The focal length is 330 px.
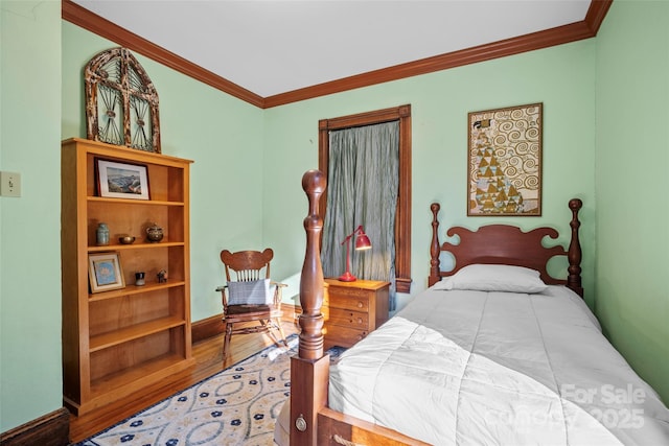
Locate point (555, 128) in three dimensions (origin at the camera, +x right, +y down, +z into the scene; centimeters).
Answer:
(175, -75, 264)

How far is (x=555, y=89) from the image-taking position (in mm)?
2646

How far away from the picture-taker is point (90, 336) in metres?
2.35

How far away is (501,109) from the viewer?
282cm

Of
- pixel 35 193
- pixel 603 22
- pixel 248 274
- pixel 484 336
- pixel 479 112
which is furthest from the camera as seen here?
pixel 248 274

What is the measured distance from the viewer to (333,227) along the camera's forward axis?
3.57m

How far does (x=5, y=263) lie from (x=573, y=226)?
354 centimetres

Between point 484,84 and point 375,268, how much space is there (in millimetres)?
1941

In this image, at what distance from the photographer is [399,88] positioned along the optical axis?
3.28m

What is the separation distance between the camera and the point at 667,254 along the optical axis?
1382mm

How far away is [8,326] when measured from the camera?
5.47 ft

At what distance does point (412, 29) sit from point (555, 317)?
227 cm

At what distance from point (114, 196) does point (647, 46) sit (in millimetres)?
3290

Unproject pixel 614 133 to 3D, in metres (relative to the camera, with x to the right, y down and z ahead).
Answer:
(1.75, -0.56, 2.08)

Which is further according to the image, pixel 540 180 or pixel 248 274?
pixel 248 274

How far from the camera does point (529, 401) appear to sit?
91 centimetres

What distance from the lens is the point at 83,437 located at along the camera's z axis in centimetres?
183

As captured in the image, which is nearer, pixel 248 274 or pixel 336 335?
pixel 336 335

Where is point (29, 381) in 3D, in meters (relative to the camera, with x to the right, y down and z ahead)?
(-1.60, 0.84, 1.75)

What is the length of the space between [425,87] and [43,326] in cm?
334

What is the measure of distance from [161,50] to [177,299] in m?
2.16

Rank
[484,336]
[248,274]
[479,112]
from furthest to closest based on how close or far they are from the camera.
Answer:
1. [248,274]
2. [479,112]
3. [484,336]

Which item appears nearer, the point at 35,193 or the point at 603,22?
the point at 35,193
